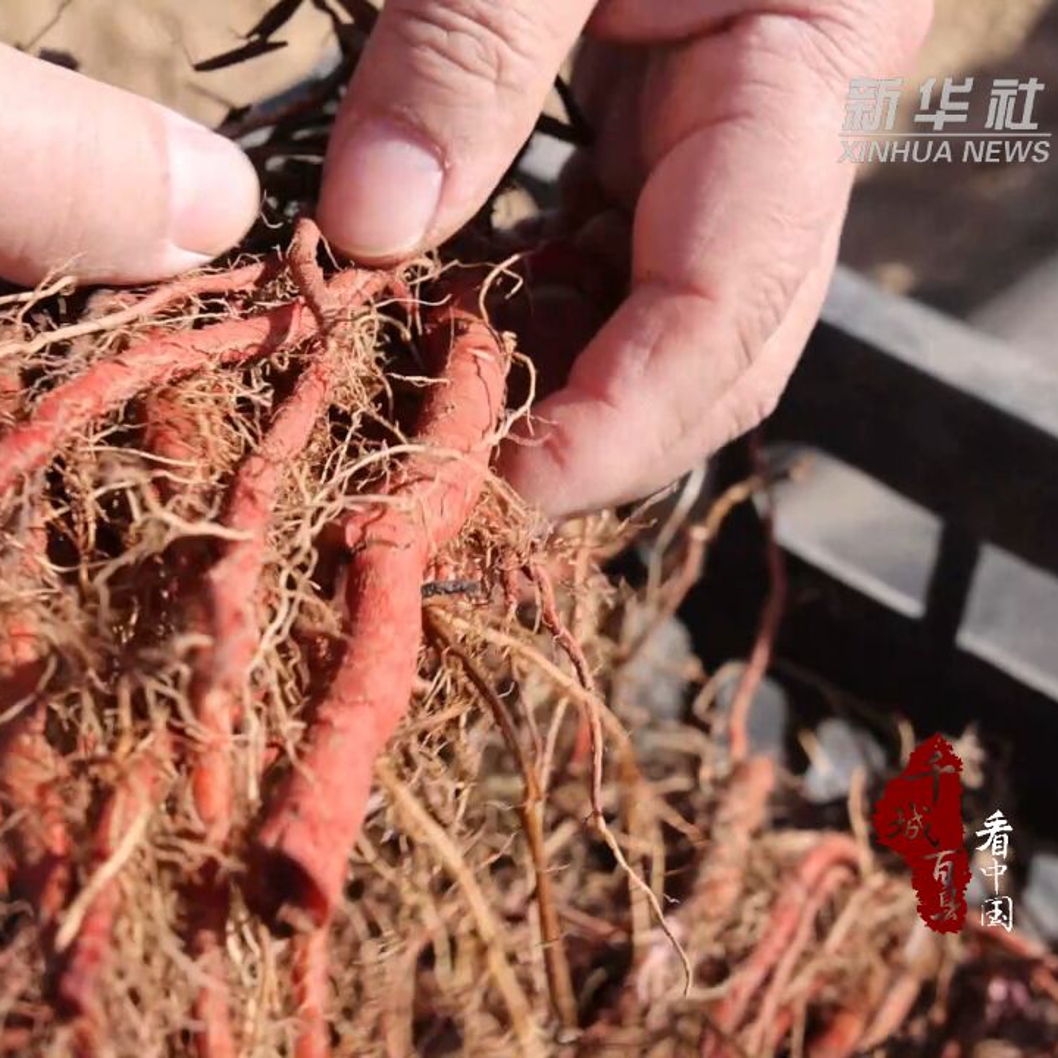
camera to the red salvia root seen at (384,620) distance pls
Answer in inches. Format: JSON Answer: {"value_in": 13.2}
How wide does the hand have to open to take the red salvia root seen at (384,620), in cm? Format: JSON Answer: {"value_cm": 1.2}
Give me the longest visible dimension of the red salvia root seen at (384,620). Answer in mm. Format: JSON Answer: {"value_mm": 105}
